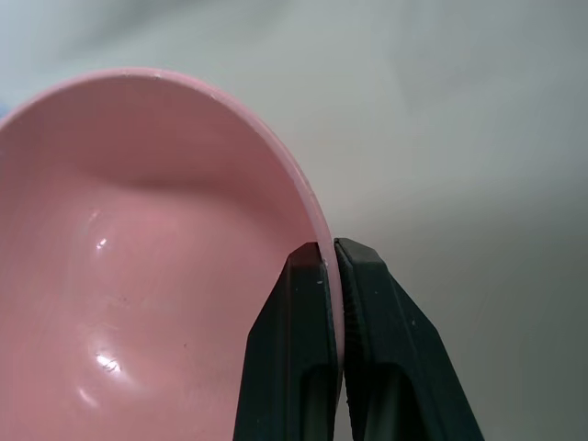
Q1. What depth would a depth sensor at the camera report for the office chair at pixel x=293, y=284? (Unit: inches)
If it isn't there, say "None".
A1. None

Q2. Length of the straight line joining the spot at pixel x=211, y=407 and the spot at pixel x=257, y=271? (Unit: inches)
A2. 2.0

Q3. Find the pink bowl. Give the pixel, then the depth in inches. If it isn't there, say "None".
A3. x=138, y=276, 5.4 inches

